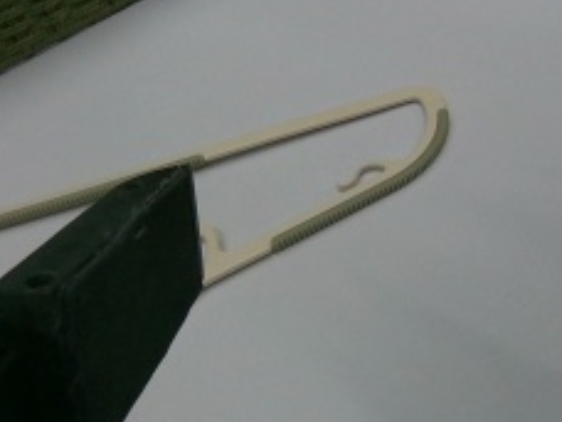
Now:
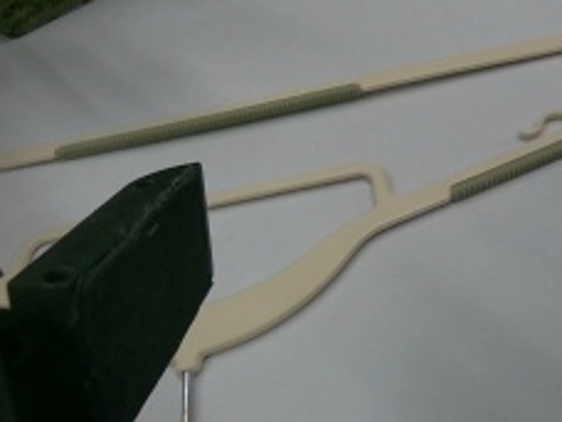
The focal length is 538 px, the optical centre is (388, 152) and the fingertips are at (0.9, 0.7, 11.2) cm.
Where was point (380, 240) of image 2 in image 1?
[208, 294]
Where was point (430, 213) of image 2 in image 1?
[253, 265]
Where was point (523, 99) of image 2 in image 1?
[344, 155]
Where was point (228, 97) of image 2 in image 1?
[81, 177]
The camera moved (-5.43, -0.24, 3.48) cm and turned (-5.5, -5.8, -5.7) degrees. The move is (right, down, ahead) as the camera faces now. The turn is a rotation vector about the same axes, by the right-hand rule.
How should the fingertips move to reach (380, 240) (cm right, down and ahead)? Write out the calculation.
In image 1: (208, 294)
Lens distortion: small
Corrected for the turn = (208, 294) rotated by (5.5, 5.8, 5.7) degrees = (259, 222)
Disparity in x = 259 - 380 = -121 px
Pixels from centre = 259 - 388 = -129 px
Depth = (focal length * move right - pixels from centre * move ahead) / disparity = (538 * (-5.43) - (-129) * 3.48) / (-121) = (-2921.34 - (-448.92)) / (-121) = -2472.42 / (-121) = 20.4 cm
Right of the camera = (x - centre x) * depth / focal length = (380 - 388) * 20.4 / 538 = -0.3 cm
Down from the camera = (y - centre y) * depth / focal length = (240 - 152) * 20.4 / 538 = 3.3 cm
From the fingertips = (right, down, depth) - fingertips = (-0.3, 3.3, 20.4) - (0.9, 0.7, 11.2) = (-1.2, 2.6, 9.2) cm
Between the fingers? no
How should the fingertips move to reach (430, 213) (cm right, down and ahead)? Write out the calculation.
In image 1: (253, 265)
Lens distortion: small
Corrected for the turn = (253, 265) rotated by (5.5, 5.8, 5.7) degrees = (303, 200)
Disparity in x = 303 - 430 = -127 px
Pixels from centre = 303 - 388 = -85 px
Depth = (focal length * move right - pixels from centre * move ahead) / disparity = (538 * (-5.43) - (-85) * 3.48) / (-127) = (-2921.34 - (-295.8)) / (-127) = -2625.54 / (-127) = 20.7 cm
Right of the camera = (x - centre x) * depth / focal length = (430 - 388) * 20.7 / 538 = 1.6 cm
Down from the camera = (y - centre y) * depth / focal length = (213 - 152) * 20.7 / 538 = 2.3 cm
From the fingertips = (right, down, depth) - fingertips = (1.6, 2.3, 20.7) - (0.9, 0.7, 11.2) = (0.7, 1.6, 9.5) cm
Between the fingers? no
